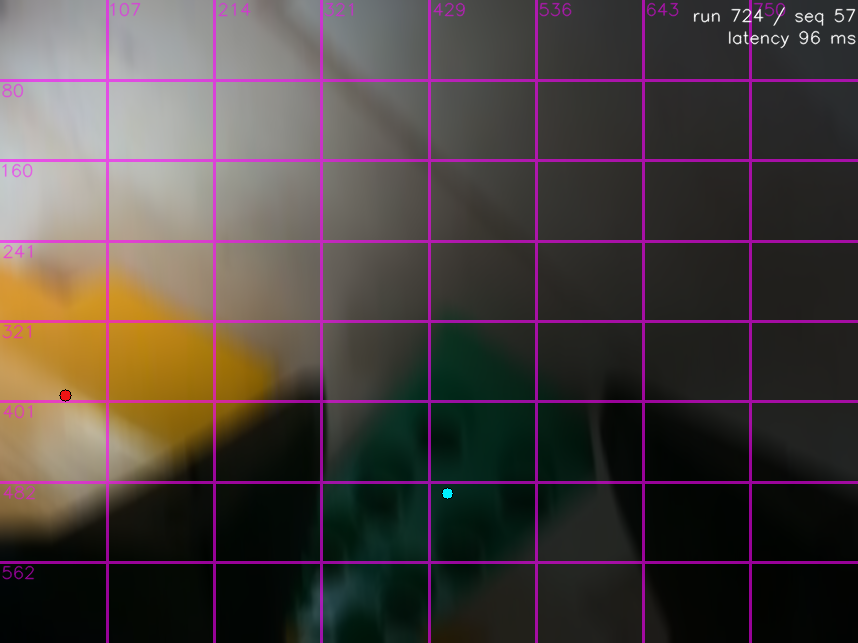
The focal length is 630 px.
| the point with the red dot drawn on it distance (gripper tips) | 6.3 cm. |
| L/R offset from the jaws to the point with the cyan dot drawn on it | Left by 0.5 cm. |
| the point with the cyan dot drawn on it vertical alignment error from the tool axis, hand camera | Down by 0.6 cm. |
